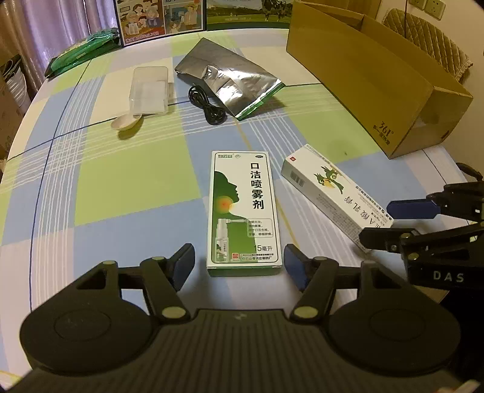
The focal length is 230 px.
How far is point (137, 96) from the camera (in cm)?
29.9
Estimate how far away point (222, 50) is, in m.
0.309
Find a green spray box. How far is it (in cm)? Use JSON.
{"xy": [242, 236], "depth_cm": 17.5}
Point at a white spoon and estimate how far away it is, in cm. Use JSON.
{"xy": [126, 120], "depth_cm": 28.5}
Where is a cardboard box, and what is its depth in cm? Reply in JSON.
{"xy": [404, 99], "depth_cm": 21.1}
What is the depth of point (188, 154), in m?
0.257
